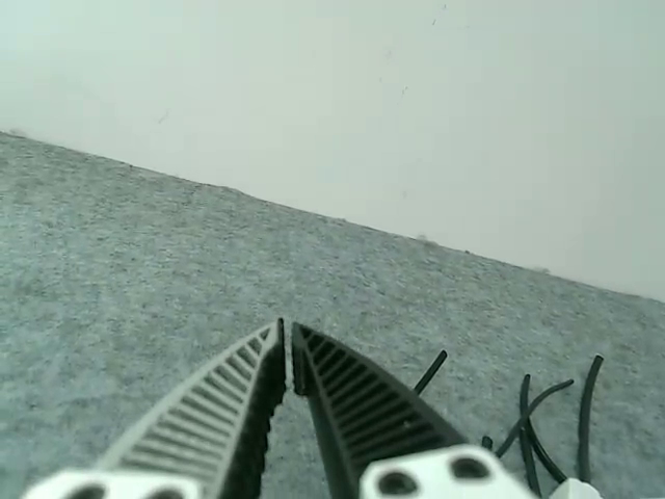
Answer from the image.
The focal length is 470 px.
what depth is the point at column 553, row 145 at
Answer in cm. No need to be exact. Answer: 41
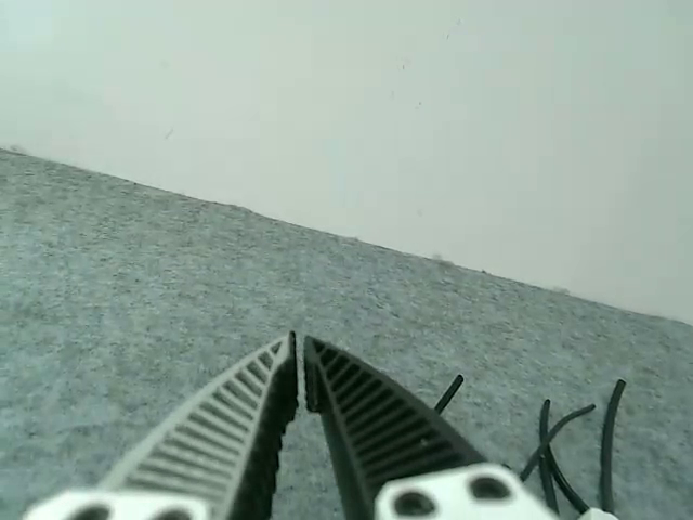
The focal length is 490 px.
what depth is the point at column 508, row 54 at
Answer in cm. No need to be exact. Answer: 38
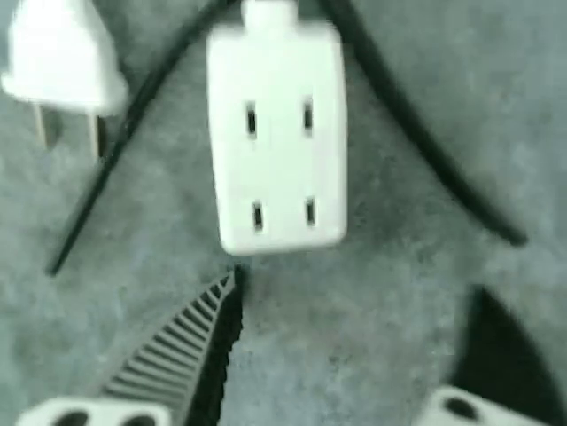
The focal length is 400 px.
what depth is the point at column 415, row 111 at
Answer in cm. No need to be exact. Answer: 11
